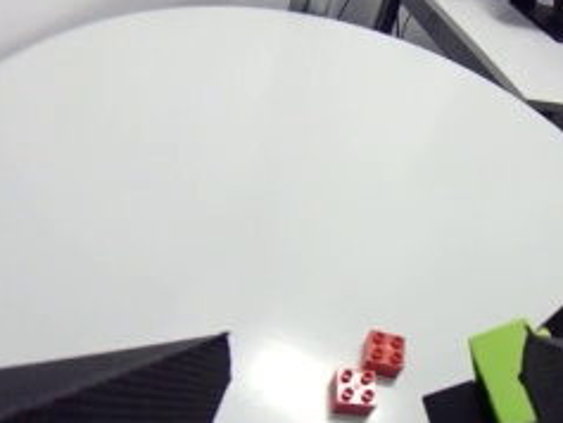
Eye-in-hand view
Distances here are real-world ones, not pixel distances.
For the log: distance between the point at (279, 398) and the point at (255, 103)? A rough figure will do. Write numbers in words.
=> thirty-nine centimetres
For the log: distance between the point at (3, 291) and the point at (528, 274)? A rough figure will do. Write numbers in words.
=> fifty-three centimetres
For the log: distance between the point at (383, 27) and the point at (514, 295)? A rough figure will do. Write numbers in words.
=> one hundred six centimetres
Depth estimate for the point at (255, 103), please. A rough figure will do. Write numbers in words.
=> sixty-seven centimetres
